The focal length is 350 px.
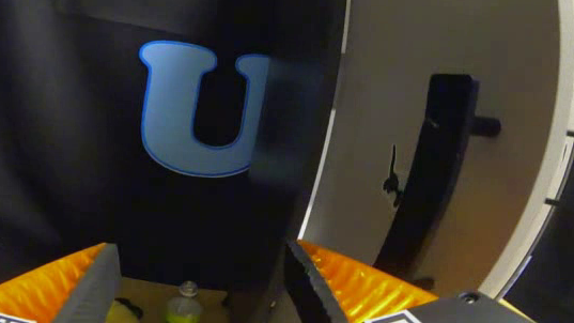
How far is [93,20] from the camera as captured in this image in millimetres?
557

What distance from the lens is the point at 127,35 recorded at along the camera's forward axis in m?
0.591

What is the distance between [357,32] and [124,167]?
0.562m

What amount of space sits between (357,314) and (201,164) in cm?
64.9

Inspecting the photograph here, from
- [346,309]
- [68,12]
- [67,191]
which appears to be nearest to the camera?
[346,309]

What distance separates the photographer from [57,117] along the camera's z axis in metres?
0.592

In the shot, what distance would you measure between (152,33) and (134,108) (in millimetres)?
183

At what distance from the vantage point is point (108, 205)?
2.247 feet

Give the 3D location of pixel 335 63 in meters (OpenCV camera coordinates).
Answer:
(0.055, -0.116, 0.355)

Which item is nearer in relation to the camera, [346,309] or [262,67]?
[346,309]

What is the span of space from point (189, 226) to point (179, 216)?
0.037 meters

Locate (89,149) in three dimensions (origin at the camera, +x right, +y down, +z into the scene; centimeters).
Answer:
(-41.2, -1.5, 63.5)

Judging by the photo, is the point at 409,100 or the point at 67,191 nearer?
the point at 409,100

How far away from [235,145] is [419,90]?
525mm

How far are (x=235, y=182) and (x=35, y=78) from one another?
0.508 m

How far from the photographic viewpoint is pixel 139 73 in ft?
2.039

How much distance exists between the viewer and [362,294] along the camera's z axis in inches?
4.55

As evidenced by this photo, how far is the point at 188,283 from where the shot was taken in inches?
22.37

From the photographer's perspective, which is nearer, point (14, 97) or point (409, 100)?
point (409, 100)

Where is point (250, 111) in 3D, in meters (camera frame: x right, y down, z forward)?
(-0.076, -0.118, 0.709)

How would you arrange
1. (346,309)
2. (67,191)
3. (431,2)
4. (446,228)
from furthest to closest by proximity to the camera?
(67,191), (431,2), (446,228), (346,309)

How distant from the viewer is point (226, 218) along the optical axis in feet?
2.518

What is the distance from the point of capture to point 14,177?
0.595 m
